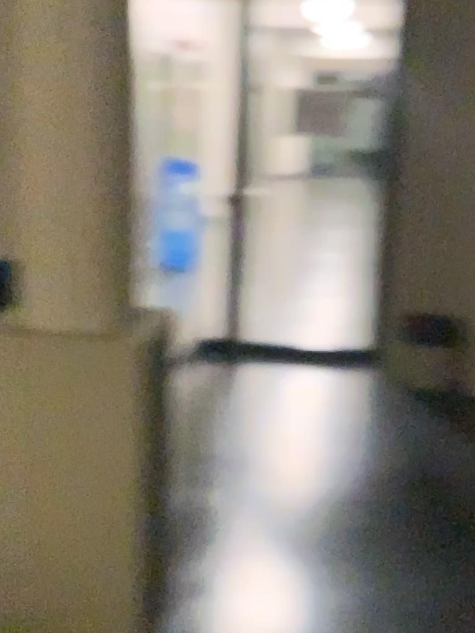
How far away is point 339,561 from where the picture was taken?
351cm

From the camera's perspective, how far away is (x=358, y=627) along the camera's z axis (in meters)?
3.06

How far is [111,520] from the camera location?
2.75m

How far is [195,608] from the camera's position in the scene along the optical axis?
309 centimetres

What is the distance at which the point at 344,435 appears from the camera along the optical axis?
487 cm

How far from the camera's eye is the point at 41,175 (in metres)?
2.63

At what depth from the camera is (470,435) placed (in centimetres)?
491

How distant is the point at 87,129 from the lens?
8.66 feet

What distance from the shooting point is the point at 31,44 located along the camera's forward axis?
255 cm
